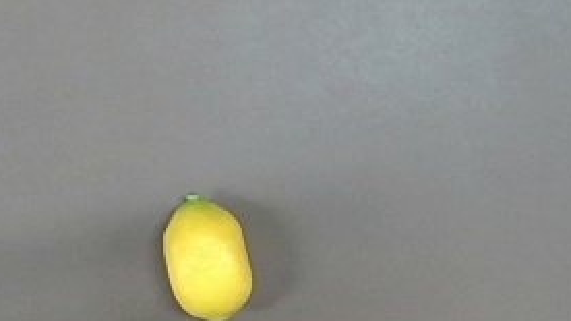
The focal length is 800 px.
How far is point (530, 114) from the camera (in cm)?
58.2
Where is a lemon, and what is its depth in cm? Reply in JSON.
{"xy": [212, 261], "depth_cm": 53.6}
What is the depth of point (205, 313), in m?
0.555
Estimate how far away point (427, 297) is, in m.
0.603
